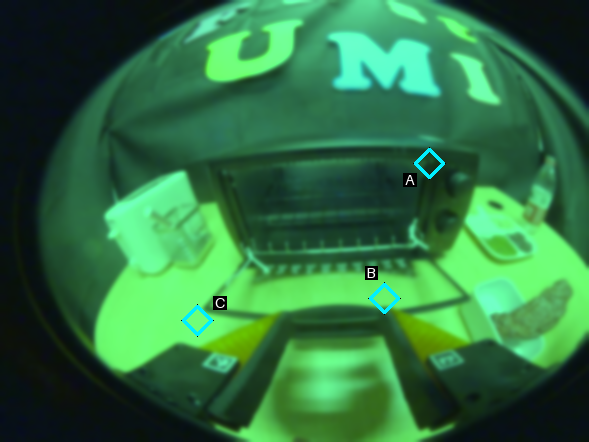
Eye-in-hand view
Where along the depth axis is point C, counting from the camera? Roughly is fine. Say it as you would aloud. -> Twenty-five centimetres.
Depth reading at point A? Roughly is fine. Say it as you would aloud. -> Nineteen centimetres.
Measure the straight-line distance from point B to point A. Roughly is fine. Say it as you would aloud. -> Twenty-two centimetres.
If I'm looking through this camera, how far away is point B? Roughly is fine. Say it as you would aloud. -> Twenty-three centimetres.
